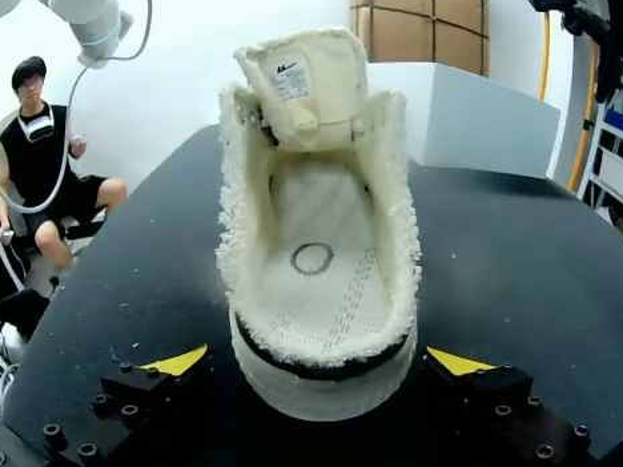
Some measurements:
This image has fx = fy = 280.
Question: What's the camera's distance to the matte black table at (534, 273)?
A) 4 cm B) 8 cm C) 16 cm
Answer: C) 16 cm

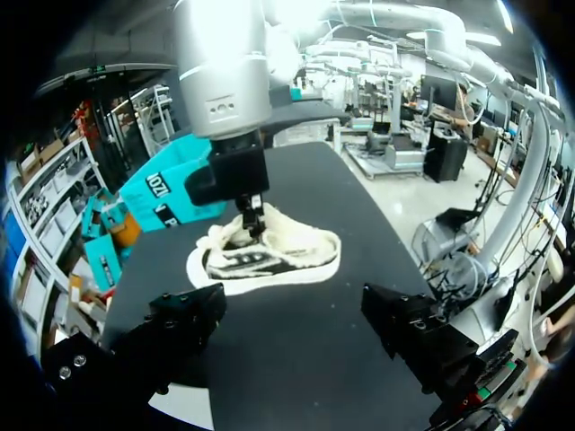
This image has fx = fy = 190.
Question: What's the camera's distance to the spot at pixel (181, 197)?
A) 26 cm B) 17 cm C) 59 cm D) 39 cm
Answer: D) 39 cm

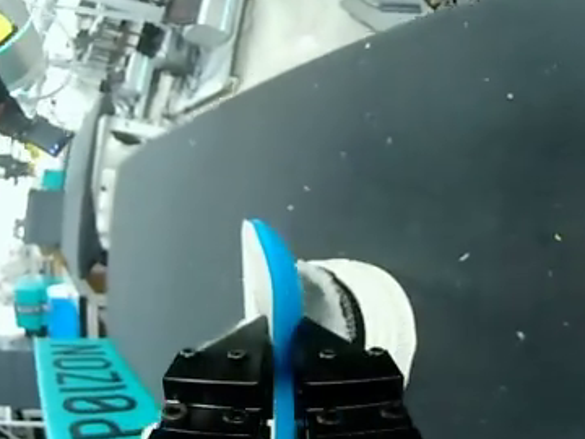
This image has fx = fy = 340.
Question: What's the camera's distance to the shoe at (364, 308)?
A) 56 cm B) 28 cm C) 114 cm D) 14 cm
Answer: D) 14 cm

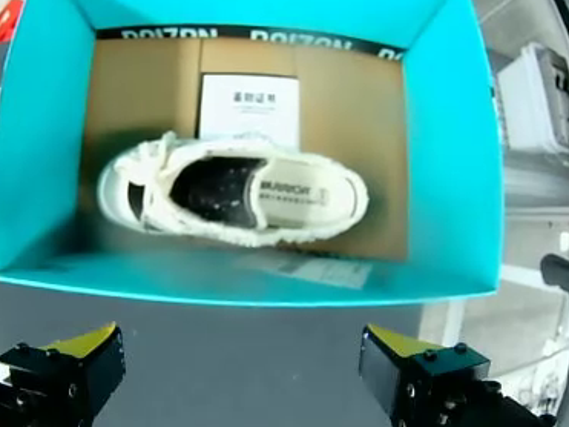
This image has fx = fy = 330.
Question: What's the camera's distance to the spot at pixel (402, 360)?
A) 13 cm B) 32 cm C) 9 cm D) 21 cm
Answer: C) 9 cm

